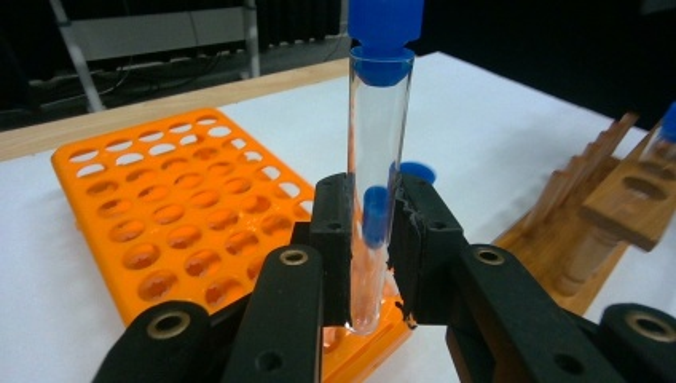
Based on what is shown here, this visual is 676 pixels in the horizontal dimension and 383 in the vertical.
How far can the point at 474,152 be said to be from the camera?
1.231 feet

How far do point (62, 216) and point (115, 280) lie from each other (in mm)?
135

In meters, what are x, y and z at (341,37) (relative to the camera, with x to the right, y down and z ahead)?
(0.029, -1.212, 2.709)

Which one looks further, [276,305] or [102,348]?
[102,348]

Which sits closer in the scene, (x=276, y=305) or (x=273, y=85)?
(x=276, y=305)

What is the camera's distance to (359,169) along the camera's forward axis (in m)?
0.077

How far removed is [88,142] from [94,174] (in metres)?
0.040

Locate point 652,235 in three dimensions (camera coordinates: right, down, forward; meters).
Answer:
(0.153, 0.021, 0.167)

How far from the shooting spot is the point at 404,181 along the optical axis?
0.098m

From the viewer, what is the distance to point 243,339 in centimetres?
5.2

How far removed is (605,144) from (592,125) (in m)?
0.224

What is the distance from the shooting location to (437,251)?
0.076 metres

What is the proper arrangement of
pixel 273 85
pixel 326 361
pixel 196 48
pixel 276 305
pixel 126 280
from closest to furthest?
pixel 276 305, pixel 326 361, pixel 126 280, pixel 273 85, pixel 196 48

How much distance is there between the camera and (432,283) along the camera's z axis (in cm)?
7.9

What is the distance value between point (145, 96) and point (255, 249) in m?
1.849

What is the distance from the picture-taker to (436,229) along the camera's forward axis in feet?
0.246

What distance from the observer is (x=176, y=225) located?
0.636 ft
